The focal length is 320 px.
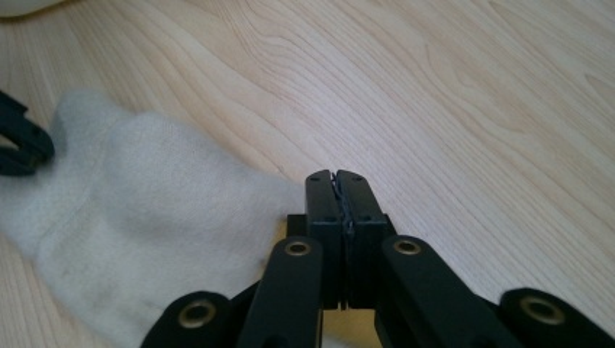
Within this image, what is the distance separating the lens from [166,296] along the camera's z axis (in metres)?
0.120

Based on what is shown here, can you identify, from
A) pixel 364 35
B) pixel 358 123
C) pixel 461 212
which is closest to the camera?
pixel 461 212

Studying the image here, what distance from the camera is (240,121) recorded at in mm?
175

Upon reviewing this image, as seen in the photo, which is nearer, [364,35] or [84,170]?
[84,170]

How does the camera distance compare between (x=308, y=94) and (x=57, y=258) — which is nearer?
(x=57, y=258)

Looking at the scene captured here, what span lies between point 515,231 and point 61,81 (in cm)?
26.5

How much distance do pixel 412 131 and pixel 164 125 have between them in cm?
13.1

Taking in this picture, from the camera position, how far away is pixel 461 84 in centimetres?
18.4

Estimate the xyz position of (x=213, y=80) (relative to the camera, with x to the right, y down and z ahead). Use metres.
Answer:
(-0.055, -0.056, 0.188)

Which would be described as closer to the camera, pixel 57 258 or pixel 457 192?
pixel 57 258

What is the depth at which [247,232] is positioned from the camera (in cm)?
13.7

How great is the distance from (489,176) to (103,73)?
0.751 ft

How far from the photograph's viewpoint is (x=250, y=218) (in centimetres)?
14.0

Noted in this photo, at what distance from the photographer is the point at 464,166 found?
0.536 feet

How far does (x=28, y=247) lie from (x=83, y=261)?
0.117ft

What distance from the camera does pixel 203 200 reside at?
0.148 meters

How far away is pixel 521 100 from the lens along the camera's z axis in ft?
0.587

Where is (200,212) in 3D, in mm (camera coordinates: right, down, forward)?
(-49, 18, 145)

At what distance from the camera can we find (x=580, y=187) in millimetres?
158

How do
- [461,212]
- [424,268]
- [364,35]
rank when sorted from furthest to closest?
[364,35] → [461,212] → [424,268]

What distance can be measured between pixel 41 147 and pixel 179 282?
0.088 meters

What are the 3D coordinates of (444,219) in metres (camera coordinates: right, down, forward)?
(0.067, 0.022, 0.152)

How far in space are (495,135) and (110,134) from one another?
20.3cm
